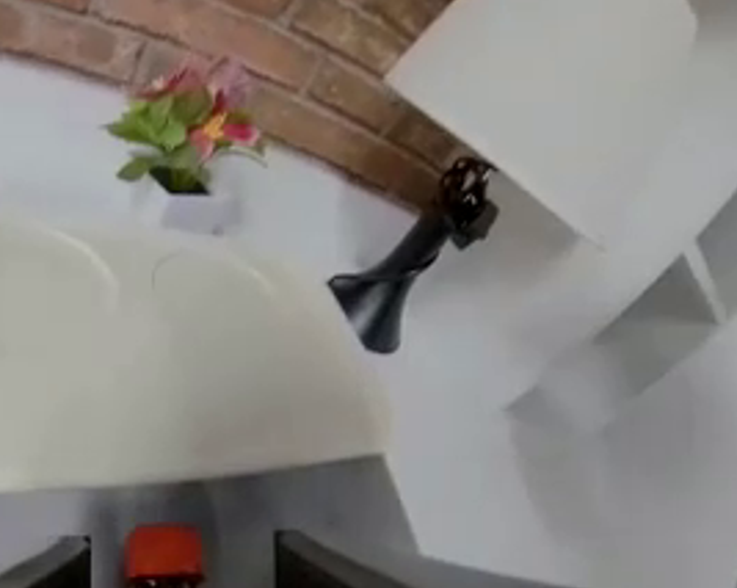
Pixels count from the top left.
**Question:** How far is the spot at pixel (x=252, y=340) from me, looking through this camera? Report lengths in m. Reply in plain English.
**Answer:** 0.197 metres, roughly.

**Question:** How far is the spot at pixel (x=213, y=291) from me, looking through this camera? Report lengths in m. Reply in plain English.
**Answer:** 0.203 metres, roughly.

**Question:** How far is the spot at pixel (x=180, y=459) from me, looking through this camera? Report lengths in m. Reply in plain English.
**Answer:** 0.131 metres, roughly.

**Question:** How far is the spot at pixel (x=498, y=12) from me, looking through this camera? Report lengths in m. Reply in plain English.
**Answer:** 0.261 metres, roughly.

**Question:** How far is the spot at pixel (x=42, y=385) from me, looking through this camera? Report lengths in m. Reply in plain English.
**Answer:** 0.110 metres, roughly.

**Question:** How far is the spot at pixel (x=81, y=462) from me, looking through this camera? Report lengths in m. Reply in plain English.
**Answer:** 0.104 metres, roughly.

